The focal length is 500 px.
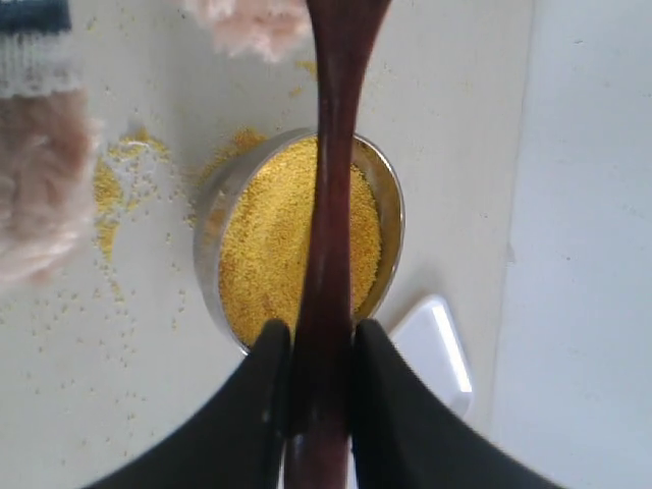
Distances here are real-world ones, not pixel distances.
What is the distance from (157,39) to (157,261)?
12.3cm

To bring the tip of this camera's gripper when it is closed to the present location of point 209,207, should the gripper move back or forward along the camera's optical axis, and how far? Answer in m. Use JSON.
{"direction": "forward", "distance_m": 0.146}

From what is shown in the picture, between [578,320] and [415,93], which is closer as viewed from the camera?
[415,93]

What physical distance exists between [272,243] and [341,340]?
0.194m

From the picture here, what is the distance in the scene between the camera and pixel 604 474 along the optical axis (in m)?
0.538

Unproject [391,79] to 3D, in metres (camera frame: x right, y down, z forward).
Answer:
(0.052, -0.111, 0.389)

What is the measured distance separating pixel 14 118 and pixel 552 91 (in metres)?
0.495

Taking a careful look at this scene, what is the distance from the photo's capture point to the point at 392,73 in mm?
388

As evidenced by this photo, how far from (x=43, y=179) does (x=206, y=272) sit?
14.8 cm

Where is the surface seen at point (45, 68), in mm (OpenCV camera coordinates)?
(-64, -36, 117)

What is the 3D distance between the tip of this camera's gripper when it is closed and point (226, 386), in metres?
0.038

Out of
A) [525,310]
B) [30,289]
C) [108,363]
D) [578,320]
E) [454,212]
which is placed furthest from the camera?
[525,310]

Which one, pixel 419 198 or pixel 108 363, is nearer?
pixel 108 363

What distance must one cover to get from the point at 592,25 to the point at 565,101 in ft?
0.225

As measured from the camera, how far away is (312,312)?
10.1 cm

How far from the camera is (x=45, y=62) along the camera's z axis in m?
0.117

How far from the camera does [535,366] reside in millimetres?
580

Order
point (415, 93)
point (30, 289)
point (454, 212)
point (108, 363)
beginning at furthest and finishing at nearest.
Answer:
point (454, 212) > point (415, 93) > point (108, 363) > point (30, 289)

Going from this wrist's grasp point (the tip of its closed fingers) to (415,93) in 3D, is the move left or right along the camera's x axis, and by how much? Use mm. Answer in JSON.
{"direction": "right", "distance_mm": 75}

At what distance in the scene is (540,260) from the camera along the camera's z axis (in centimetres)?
54.5

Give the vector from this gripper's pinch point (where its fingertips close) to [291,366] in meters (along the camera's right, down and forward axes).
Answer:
(-0.006, -0.003, -0.019)

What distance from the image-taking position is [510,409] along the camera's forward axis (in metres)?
0.621

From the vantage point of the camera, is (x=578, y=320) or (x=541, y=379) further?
(x=541, y=379)

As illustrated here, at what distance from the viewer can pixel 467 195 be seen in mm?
494

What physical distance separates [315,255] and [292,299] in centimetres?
20.8

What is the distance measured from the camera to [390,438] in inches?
2.81

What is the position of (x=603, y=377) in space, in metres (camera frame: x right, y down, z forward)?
(0.285, 0.157, 0.518)
